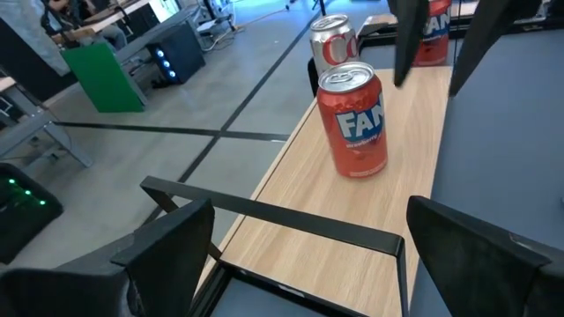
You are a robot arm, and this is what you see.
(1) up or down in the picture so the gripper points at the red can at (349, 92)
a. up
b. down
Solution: a
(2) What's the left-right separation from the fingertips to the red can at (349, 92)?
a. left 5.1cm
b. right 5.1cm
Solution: b
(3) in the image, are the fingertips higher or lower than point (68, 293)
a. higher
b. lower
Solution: a
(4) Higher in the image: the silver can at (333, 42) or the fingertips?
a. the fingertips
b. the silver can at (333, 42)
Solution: b
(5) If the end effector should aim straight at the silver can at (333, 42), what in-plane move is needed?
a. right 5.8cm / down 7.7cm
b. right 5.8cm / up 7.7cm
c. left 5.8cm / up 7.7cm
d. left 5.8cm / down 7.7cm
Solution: b
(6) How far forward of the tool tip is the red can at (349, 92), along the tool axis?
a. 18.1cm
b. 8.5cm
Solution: a
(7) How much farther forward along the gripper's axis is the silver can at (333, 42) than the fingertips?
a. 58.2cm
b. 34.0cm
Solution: b
